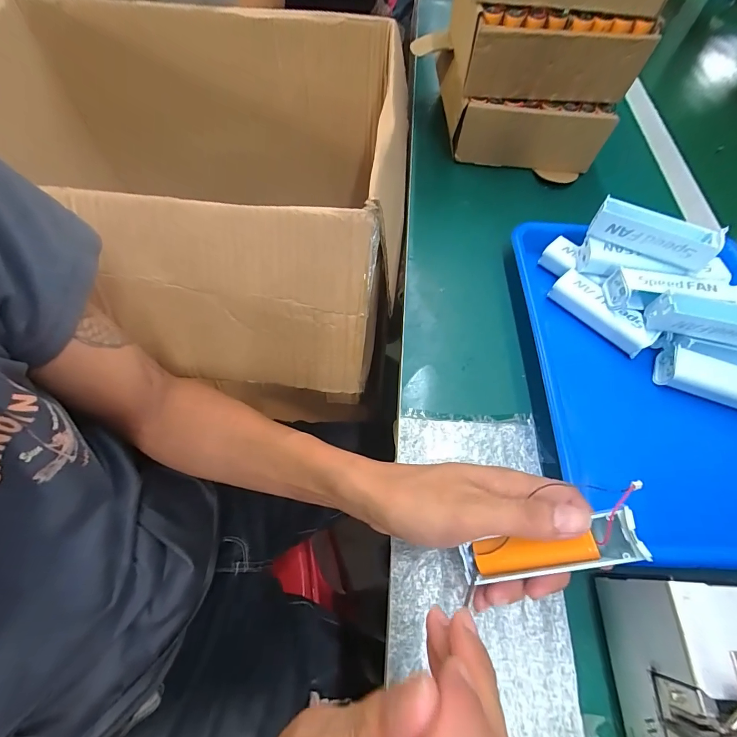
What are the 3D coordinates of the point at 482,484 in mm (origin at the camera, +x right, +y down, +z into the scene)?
(69, 70, 219)

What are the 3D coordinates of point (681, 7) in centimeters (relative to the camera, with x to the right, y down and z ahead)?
(85.0, -97.9, 96.5)

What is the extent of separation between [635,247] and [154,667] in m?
0.587

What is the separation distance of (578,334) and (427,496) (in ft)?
0.863

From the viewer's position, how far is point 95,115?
22.06 inches

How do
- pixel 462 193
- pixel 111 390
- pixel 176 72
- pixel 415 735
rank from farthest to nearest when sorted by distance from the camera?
pixel 176 72 > pixel 462 193 > pixel 111 390 > pixel 415 735

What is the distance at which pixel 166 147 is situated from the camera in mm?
595

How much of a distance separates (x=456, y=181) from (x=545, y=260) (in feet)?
0.568

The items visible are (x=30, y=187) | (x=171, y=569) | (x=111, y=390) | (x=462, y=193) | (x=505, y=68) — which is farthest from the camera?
(x=462, y=193)

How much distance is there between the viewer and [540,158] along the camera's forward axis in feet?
1.521

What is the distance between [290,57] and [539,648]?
679 millimetres

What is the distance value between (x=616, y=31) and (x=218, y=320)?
1.603 feet

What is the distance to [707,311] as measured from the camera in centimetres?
30.6

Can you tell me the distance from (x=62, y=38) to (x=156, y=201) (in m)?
0.449

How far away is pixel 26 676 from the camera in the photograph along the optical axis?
22.5 centimetres

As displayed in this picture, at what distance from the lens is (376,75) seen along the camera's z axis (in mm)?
468

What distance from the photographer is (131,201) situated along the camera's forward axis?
0.949 ft

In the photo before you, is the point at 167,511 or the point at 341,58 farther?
the point at 341,58

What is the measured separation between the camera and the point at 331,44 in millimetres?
458

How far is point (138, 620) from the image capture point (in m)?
0.323

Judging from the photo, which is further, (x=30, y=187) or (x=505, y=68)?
(x=505, y=68)

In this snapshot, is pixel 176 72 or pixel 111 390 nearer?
pixel 111 390

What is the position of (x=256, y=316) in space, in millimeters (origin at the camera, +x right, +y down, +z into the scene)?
(-101, -47, 330)
